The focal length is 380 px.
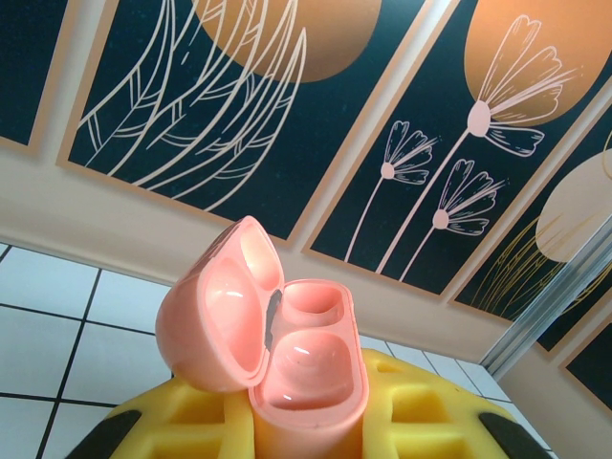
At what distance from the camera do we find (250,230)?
102 mm

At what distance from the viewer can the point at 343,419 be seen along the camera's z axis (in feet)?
0.201

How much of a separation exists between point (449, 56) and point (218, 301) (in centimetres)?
55.2

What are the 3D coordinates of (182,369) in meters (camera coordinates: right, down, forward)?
(-0.020, 0.022, 0.061)

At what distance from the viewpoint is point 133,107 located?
0.444m

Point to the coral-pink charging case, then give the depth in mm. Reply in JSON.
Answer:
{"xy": [287, 354], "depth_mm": 77}

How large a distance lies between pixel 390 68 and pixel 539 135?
302mm

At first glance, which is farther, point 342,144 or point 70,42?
point 342,144

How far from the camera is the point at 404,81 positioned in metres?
0.513

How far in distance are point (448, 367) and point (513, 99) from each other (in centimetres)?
50.5

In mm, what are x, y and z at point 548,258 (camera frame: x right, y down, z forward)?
(506, 56, 777)

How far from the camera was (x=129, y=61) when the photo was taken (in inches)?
16.59

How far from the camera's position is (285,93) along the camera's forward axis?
481mm

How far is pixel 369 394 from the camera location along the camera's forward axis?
69 millimetres

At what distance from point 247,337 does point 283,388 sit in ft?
0.040

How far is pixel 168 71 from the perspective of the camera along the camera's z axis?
436mm

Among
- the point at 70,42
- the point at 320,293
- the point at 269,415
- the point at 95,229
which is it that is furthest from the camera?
the point at 95,229

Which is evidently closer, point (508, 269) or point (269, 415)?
point (269, 415)
